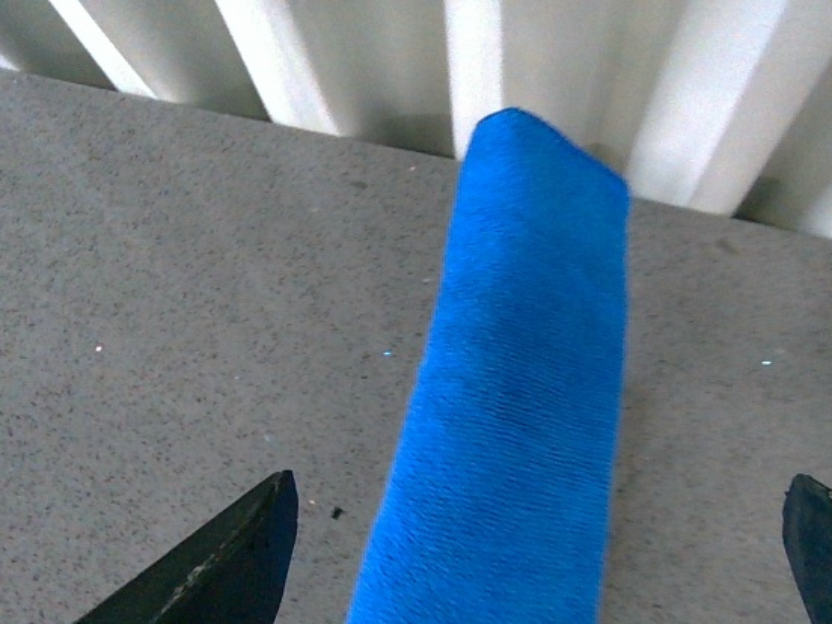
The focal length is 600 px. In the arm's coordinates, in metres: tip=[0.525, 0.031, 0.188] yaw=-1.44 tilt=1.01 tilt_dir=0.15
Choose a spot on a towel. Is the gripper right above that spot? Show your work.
Towel: pixel (505, 454)
Spot straight below the gripper: (505, 603)
Offset right in the image ≈ 0.000 m
Offset up in the image ≈ 0.058 m
Image right, in the arm's axes = (cos(yaw), sin(yaw)) = (cos(-1.44), sin(-1.44)) = (0.130, -0.991)
Image up, in the arm's axes = (-sin(yaw), cos(yaw)) = (0.991, 0.130)
Move = offset right × image right + offset up × image up = 0.000 × (0.130, -0.991) + 0.058 × (0.991, 0.130) = (0.057, 0.008) m
Target = tip + move = (0.525, 0.031) + (0.057, 0.008) = (0.582, 0.039) m
Distance to move = √(0.057² + 0.008²) = 0.058 m
Lined up (within 0.02 m)? 0.058 ≥ 0.02, so no
